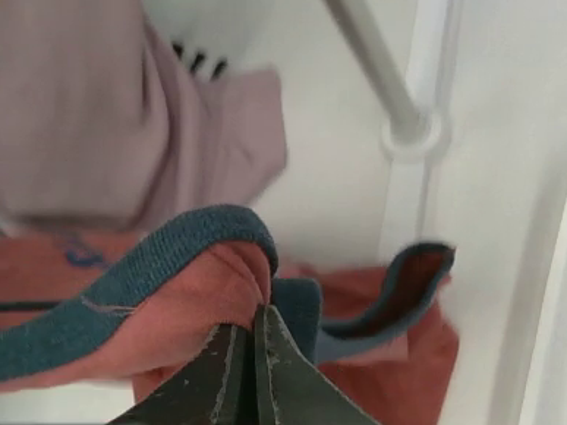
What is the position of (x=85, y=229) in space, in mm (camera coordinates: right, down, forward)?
(-192, 17, 552)

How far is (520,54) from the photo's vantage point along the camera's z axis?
542 mm

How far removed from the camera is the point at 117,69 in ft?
1.70

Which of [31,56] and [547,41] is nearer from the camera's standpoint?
[31,56]

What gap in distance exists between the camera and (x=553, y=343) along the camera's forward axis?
0.39 meters

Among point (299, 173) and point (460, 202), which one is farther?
point (299, 173)

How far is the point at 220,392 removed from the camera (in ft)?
0.29

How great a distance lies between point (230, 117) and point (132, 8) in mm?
164

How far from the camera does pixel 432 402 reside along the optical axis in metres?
0.44

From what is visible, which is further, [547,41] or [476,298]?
[547,41]

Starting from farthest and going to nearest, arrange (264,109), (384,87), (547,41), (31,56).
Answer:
(264,109), (547,41), (31,56), (384,87)

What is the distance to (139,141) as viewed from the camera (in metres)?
0.56

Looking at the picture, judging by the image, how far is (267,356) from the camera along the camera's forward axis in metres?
0.10

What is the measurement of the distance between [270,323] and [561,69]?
0.50 metres

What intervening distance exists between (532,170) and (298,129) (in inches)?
8.99

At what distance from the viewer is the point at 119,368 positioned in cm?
14.1

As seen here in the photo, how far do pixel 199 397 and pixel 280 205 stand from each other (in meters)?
0.49

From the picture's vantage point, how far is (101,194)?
543mm

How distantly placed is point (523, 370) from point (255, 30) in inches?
18.08

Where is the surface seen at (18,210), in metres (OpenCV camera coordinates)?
(-0.235, -0.002, 0.500)

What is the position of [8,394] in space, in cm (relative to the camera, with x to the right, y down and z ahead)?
(-30.3, 20.0, 61.0)

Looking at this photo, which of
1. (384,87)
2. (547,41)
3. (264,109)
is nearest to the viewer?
(384,87)

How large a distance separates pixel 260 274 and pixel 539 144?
1.431 feet
